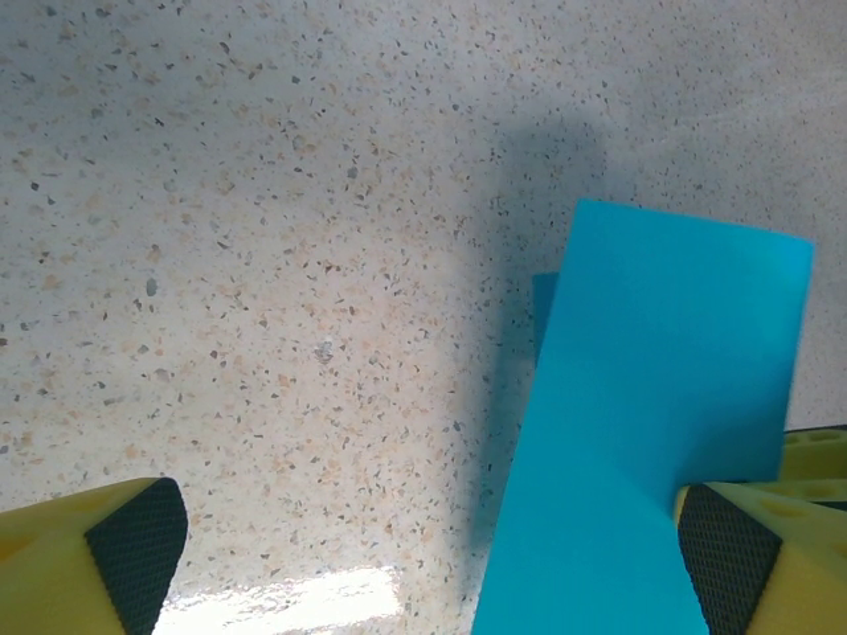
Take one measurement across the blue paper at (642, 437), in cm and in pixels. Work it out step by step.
Physical span ≈ 8.6 cm
Edges: (527, 410), (776, 469)
Span in pixels = √((776 − 527)² + (469 − 410)²) = 256 px
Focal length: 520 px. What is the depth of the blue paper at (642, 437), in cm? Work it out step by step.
Depth = focal length × physical span / span in pixels = 520 × 8.6 / 256 = 17.5 cm
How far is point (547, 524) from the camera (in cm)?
18.9
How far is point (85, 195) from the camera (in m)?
0.155
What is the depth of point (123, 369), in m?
0.161
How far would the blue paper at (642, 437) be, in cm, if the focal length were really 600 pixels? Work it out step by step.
Depth = focal length × physical span / span in pixels = 600 × 8.6 / 256 = 20.2 cm
